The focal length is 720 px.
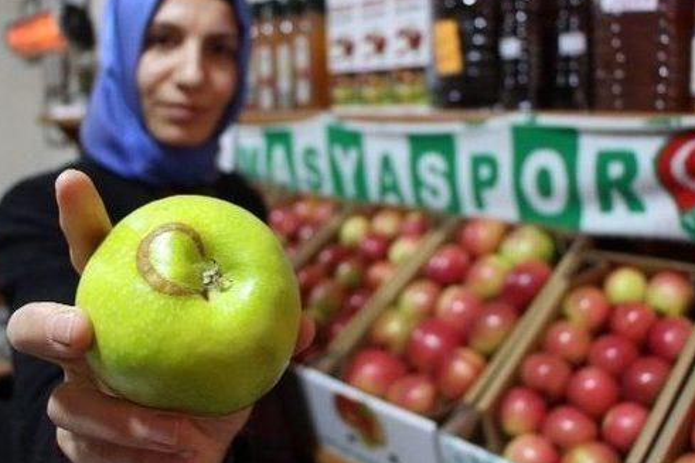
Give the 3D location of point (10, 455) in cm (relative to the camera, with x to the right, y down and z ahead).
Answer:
(-54, 36, 117)

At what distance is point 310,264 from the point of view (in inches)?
56.1

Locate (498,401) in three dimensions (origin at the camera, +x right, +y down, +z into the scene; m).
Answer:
(0.21, 0.23, 0.99)

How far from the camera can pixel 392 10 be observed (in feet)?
4.39

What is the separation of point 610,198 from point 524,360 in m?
0.27

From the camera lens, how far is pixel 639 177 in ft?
3.27

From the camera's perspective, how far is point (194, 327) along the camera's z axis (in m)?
0.33

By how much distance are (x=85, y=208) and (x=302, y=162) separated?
4.31 feet

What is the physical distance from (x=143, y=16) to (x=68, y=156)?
2.91 feet

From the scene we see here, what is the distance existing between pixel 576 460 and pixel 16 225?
71 cm

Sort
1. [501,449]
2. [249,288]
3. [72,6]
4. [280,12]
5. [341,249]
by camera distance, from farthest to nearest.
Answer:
[72,6], [280,12], [341,249], [501,449], [249,288]

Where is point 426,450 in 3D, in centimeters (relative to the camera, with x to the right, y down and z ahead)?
(11, 29, 97)

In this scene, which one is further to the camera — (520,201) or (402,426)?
(520,201)

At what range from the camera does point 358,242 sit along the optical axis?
4.72 ft

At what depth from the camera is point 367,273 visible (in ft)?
4.50

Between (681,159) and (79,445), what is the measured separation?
807 mm

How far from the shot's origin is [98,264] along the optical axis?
0.35 metres

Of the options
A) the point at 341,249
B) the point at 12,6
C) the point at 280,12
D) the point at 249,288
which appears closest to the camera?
the point at 249,288

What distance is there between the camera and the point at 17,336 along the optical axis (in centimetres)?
37

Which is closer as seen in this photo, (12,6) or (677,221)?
(12,6)

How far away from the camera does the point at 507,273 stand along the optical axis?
3.87ft

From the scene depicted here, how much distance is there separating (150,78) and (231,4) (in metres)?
0.17
